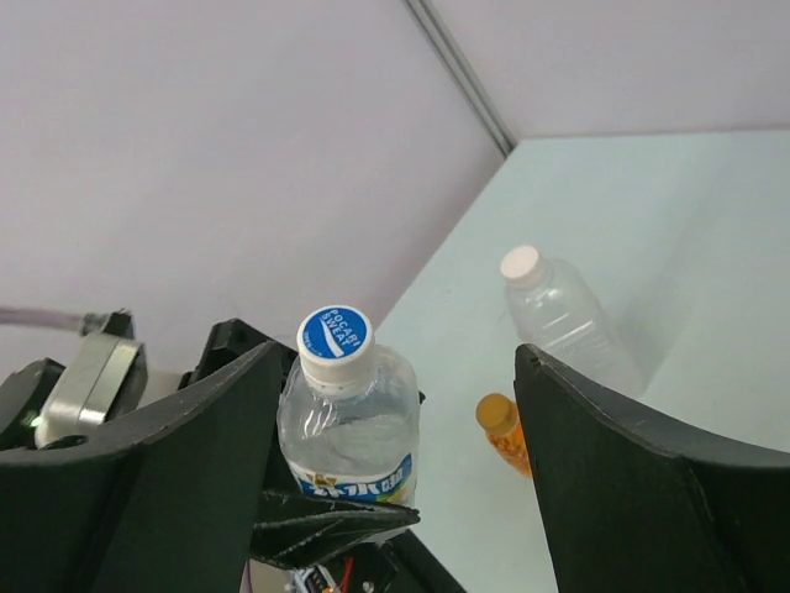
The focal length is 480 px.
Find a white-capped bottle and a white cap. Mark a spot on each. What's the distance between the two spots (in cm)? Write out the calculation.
White-capped bottle: pixel (349, 402), depth: about 20.7 cm
White cap: pixel (336, 340), depth: about 19.2 cm
Offset across the image: about 2.8 cm
Depth offset = 20.7 - 19.2 = 1.5 cm
Straight-line distance = sqrt(offset across the image^2 + depth offset^2) = sqrt(2.8^2 + 1.5^2) = 3.2 cm
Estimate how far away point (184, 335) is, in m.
0.79
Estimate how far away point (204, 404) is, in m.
0.10
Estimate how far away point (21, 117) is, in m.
0.61
